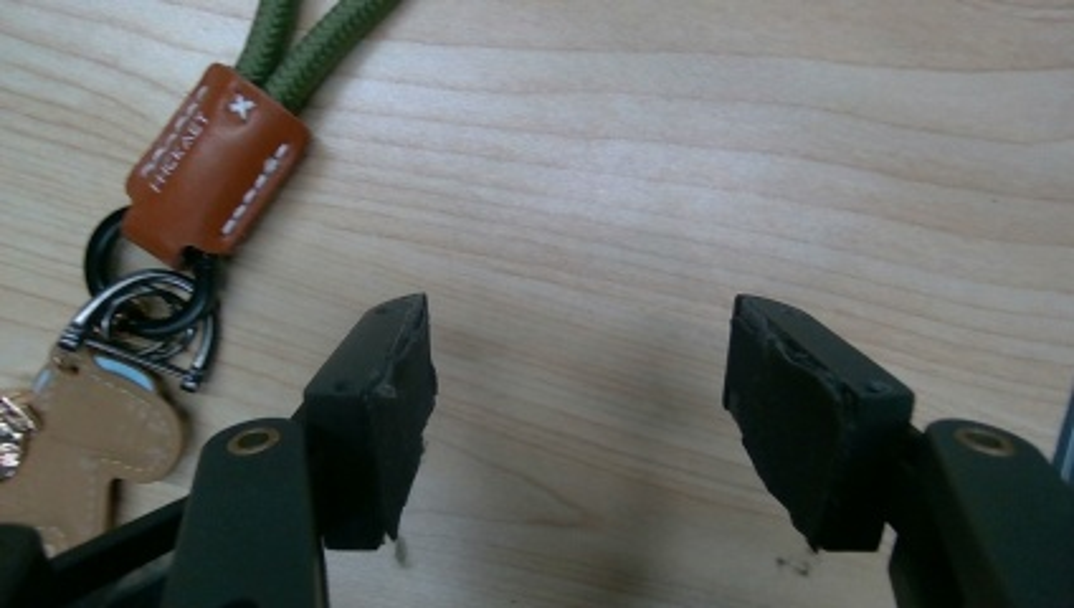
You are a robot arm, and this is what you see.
- x, y, z in centimetres of the tan bear charm relative to the camera (x right, y up, z backward)?
= (-9.2, -2.9, -11.4)
- What would the coordinates of the brown leather tag be in the camera's reference frame (x right, y up, z backward), in centimetres?
= (-6.2, 2.8, -10.8)
